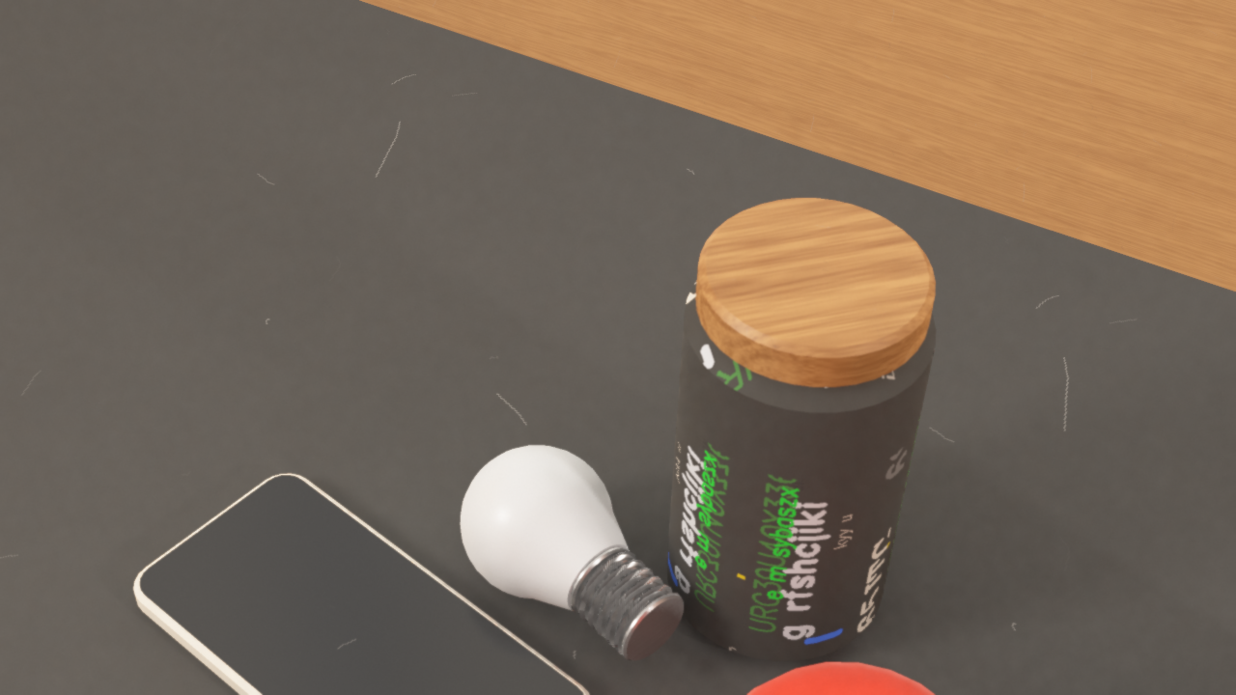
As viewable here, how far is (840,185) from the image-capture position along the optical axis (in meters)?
0.73

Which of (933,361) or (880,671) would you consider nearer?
(880,671)

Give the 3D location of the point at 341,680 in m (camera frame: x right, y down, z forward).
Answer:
(-0.085, 0.102, 0.543)

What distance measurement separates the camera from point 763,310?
0.47 m

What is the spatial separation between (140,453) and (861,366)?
0.28 metres

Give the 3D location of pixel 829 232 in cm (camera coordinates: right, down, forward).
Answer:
(6.0, -3.2, 49.9)

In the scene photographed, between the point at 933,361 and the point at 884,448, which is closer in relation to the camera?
the point at 884,448

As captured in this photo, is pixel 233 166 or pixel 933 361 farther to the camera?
pixel 233 166

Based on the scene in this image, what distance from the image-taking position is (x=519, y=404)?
0.64 metres

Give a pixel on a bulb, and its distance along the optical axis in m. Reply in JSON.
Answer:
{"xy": [565, 547], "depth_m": 0.543}

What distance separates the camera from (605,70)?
218.6cm

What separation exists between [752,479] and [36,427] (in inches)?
10.78

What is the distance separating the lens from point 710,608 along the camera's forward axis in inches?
21.66

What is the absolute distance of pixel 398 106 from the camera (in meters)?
0.77

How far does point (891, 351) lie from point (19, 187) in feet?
1.33

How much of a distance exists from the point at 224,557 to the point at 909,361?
0.771ft

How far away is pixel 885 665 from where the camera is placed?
1.844ft

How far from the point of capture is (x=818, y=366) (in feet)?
1.53
